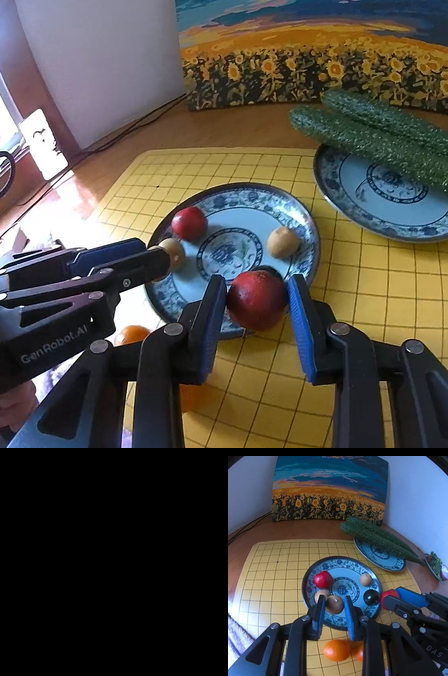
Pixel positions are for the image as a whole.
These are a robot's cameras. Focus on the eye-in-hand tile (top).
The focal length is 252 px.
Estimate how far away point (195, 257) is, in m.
0.21
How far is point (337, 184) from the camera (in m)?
0.23
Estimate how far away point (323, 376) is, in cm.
6.4
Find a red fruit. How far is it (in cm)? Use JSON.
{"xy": [257, 300], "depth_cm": 11.3}
